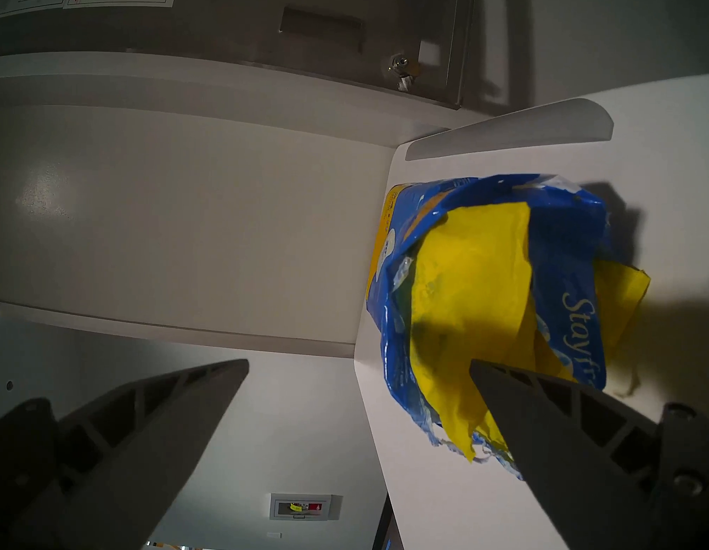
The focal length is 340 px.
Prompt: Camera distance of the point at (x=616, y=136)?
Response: 17.1 centimeters

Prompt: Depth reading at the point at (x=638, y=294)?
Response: 14.8 centimeters

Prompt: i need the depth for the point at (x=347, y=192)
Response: 69.9 centimeters

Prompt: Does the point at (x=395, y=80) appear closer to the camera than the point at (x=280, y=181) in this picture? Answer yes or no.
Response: Yes

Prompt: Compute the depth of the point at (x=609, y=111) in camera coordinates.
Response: 17.5 centimeters

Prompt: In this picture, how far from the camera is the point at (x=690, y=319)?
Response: 12.3 centimeters

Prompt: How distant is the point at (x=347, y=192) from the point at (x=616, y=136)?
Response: 56.0 centimeters

